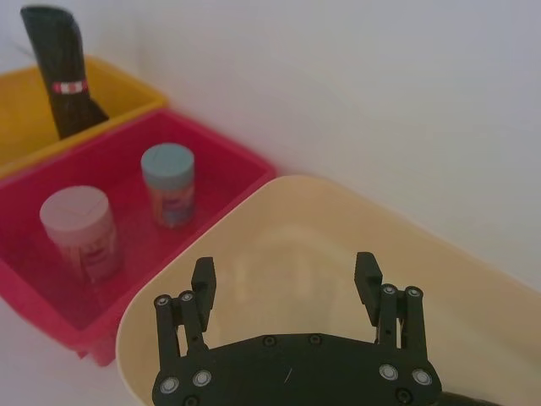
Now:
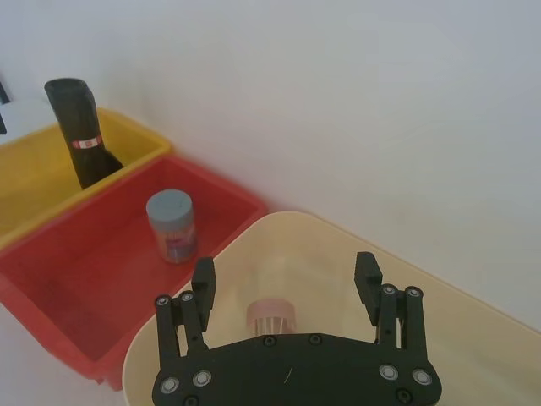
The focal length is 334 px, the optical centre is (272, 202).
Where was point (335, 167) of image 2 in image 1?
[359, 124]
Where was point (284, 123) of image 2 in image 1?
[305, 72]
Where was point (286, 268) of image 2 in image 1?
[292, 239]
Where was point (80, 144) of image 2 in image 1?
[62, 87]
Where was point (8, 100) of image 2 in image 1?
out of view
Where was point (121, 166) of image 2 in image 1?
[108, 117]
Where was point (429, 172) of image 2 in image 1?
[474, 130]
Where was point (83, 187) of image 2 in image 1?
[61, 137]
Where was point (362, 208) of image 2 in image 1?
[385, 173]
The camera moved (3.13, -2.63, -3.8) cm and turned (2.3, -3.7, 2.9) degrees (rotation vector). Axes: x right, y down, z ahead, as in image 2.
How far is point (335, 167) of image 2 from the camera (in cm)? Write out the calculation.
In image 1: (359, 124)
Lens distortion: small
Corrected for the turn = (359, 124) rotated by (-2.3, 3.7, -2.9) degrees = (378, 132)
Shift in x = 378 − 335 = 43 px
Pixels from centre = 378 − 272 = 106 px
Depth = (focal length × move right − pixels from centre × move ahead) ÷ shift = (334 × 3.13 − 106 × (-3.8)) ÷ 43 = (1045.42 − (-402.8)) ÷ 43 = 1448.22 ÷ 43 = 33.7 cm
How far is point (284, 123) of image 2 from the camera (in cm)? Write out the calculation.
In image 1: (305, 72)
Lens distortion: small
Corrected for the turn = (305, 72) rotated by (-2.3, 3.7, -2.9) degrees = (320, 84)
Shift in y = 84 − 123 = -39 px
Pixels from centre = 84 − 202 = -118 px
Depth = (focal length × move down − pixels from centre × move ahead) ÷ shift = (334 × (-2.63) − (-118) × (-3.8)) ÷ (-39) = (-878.42 − 448.4) ÷ (-39) = -1326.82 ÷ (-39) = 34.0 cm
